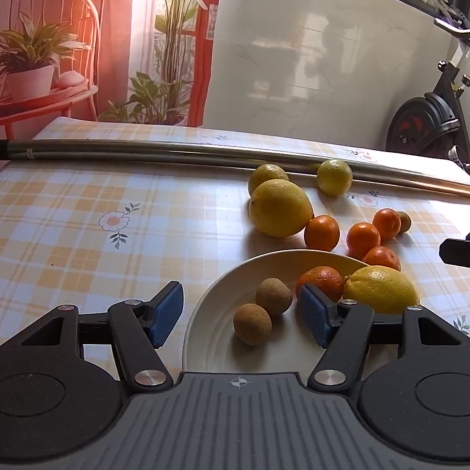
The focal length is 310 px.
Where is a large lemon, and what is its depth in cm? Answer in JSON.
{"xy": [280, 209], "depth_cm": 27.7}
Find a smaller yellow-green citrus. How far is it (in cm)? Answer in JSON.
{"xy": [334, 173], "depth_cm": 36.8}
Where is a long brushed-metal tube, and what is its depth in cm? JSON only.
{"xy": [36, 149], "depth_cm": 34.6}
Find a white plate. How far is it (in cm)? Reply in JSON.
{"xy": [212, 347], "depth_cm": 18.8}
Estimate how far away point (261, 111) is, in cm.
145.4
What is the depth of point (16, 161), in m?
0.35
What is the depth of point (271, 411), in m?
0.05
